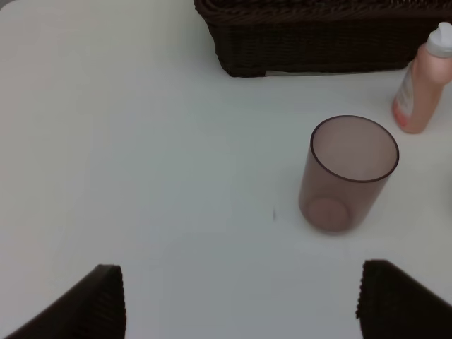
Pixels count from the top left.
Prompt: Seen from the wrist camera, if the pink bottle @ x=429, y=73 were carried over to a box held by the gripper, which way would the pink bottle @ x=429, y=73 move, right or left?
Response: Left

Prompt: A tray lid slides in from the camera's right side. Which is hidden last: the pink bottle @ x=429, y=73 or the mauve cup @ x=352, y=160?
Response: The mauve cup

Prompt: Would packing the mauve cup @ x=352, y=160 away shrink the tally of items right of the gripper in the camera's view?
Response: Yes

